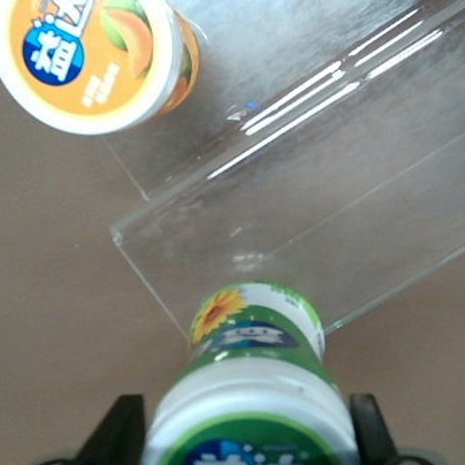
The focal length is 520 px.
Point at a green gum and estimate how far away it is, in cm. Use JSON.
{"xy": [250, 449], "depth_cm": 12.0}
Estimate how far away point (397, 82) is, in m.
0.180
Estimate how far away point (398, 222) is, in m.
0.194
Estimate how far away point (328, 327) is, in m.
0.205
